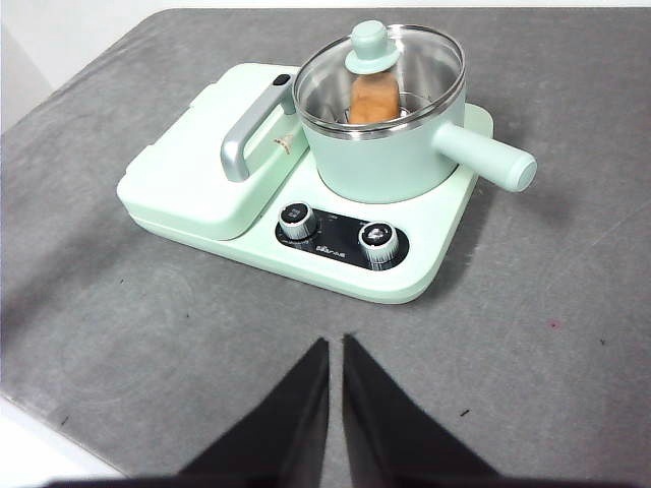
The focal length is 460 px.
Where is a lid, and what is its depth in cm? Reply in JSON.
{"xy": [425, 60], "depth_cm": 43.5}
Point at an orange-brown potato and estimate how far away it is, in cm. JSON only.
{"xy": [373, 97], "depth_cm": 41.2}
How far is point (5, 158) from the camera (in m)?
0.767
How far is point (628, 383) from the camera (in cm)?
34.4
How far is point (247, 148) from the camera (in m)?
0.455
